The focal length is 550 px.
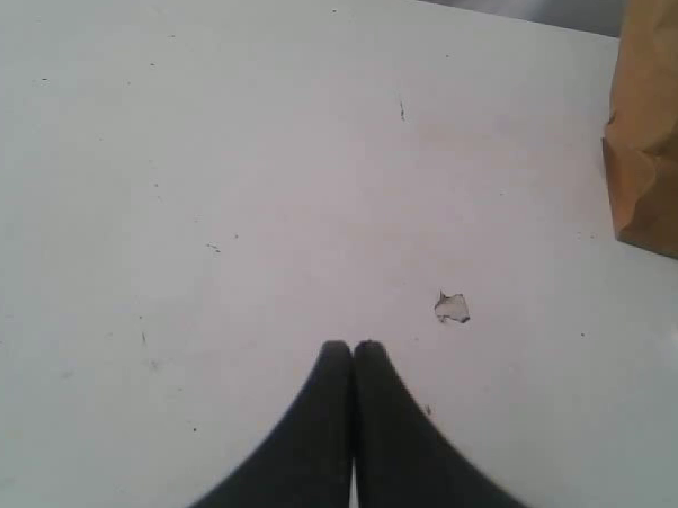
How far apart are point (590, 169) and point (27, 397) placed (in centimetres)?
41.9

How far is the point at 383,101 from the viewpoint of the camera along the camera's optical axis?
18.66 inches

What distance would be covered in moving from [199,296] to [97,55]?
0.27 metres

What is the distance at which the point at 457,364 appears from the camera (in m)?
0.29

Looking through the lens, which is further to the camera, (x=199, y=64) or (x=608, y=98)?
(x=608, y=98)

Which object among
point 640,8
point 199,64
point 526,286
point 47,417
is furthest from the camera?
point 199,64

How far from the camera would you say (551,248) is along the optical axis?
0.37 meters

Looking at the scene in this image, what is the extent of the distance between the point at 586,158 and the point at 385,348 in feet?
0.93

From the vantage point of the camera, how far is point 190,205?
344mm

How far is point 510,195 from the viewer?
408 mm

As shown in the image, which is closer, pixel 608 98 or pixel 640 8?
pixel 640 8

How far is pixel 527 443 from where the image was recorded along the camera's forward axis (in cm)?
26.7

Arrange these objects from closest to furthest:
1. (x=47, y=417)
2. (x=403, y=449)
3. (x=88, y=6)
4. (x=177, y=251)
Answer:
(x=403, y=449)
(x=47, y=417)
(x=177, y=251)
(x=88, y=6)

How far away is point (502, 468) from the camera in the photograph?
0.26m

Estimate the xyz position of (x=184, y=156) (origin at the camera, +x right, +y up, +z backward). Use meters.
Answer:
(-0.105, 0.067, -0.377)

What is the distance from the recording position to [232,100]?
43.6cm

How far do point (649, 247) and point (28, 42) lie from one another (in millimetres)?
499

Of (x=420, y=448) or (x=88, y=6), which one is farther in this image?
(x=88, y=6)

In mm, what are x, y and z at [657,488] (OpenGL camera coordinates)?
(148, -108, -262)

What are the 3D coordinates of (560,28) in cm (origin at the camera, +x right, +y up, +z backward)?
(27.3, 27.8, -67.7)

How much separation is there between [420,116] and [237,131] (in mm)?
158

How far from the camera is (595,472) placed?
262 mm

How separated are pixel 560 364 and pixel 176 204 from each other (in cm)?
24.1
